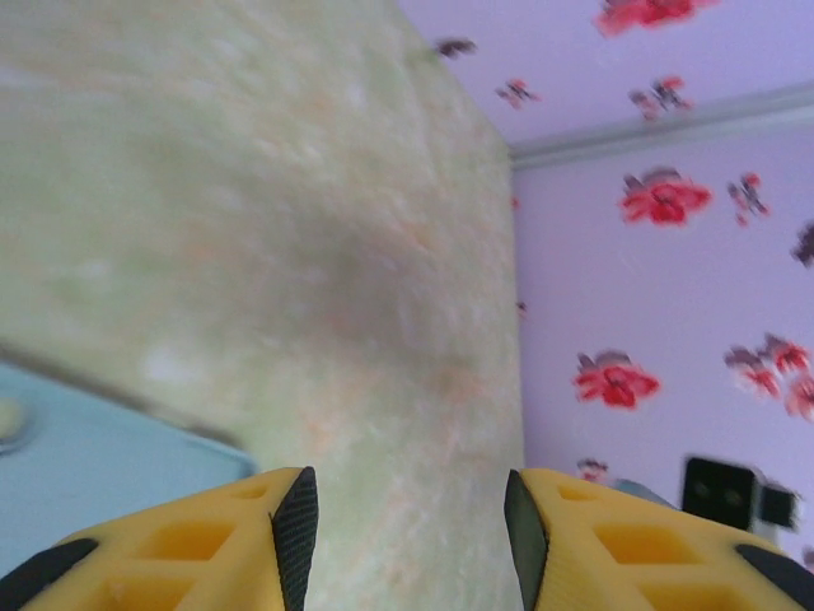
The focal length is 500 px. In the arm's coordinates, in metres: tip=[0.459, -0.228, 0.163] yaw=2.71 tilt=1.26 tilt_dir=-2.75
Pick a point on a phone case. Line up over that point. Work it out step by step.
Phone case: pixel (89, 452)
Going straight down, the gripper lands at: (3, 445)
Gap right in the image ≈ 0.028 m
Gap up in the image ≈ -0.003 m
Image right, in the arm's axes = (cos(yaw), sin(yaw)) = (cos(2.71), sin(2.71)) = (-0.908, 0.418)
Image up, in the arm's axes = (-sin(yaw), cos(yaw)) = (-0.418, -0.908)
Move = gap right × image right + gap up × image up = 0.028 × (-0.908, 0.418) + (-0.003) × (-0.418, -0.908) = (-0.024, 0.014) m
New position = tip + move = (0.459, -0.228) + (-0.024, 0.014) = (0.435, -0.214) m
Distance to move = √((-0.024)² + 0.014²) = 0.028 m
Lined up before the move (within 0.02 m)? 0.028 ≥ 0.02, so no
